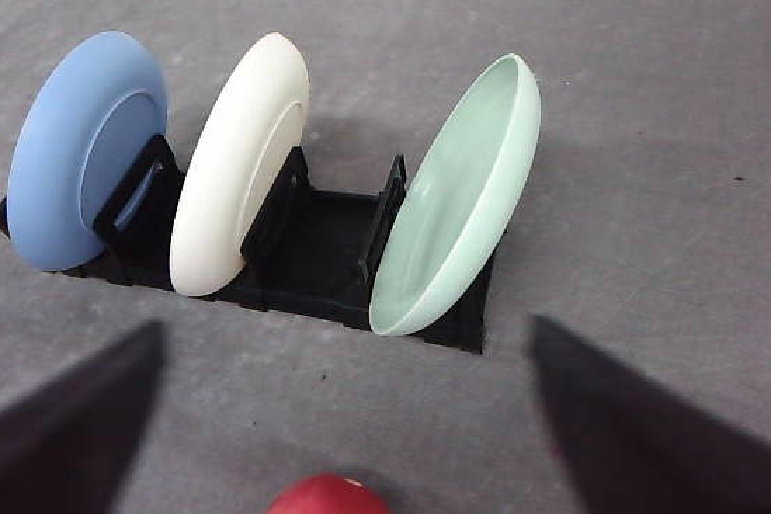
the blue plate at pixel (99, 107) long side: 183 millimeters
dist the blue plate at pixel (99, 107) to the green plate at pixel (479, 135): 274 millimeters
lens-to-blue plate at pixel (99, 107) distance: 455 millimeters
